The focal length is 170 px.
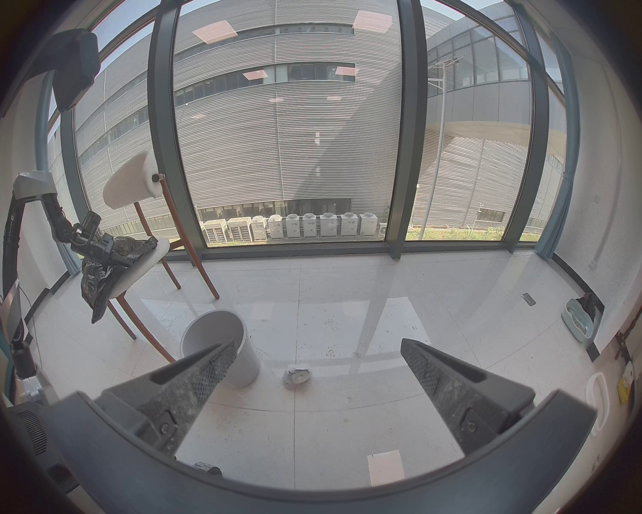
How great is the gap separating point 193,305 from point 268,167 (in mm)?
911

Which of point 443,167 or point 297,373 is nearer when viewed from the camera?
point 297,373

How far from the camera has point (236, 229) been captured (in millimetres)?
1141

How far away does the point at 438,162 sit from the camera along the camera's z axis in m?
0.944

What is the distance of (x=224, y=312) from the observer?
0.544m

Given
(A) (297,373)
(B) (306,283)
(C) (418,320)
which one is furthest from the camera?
(B) (306,283)

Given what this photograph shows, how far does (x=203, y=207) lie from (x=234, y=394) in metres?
1.126

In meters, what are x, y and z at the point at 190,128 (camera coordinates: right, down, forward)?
(-0.801, -0.809, 0.749)

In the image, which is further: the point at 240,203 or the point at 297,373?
the point at 240,203

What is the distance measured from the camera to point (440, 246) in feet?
3.973

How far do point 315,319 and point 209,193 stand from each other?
103.0cm

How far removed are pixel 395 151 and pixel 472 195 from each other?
0.821 meters

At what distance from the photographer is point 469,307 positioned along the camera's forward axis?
0.768 meters

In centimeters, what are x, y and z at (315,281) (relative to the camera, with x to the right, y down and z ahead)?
(-2.4, 12.5, 98.3)

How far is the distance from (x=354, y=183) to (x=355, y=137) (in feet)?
0.943

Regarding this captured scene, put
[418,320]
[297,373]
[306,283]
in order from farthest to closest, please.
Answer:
1. [306,283]
2. [418,320]
3. [297,373]

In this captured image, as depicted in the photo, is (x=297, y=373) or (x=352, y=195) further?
(x=352, y=195)

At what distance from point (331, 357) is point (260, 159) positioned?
3.613 ft

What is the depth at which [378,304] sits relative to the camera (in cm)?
84.3

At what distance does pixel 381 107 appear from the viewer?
2.547ft

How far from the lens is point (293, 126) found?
32.70 inches

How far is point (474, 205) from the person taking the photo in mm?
1128

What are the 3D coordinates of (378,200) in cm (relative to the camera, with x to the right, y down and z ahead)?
(39.5, -39.3, 109.6)
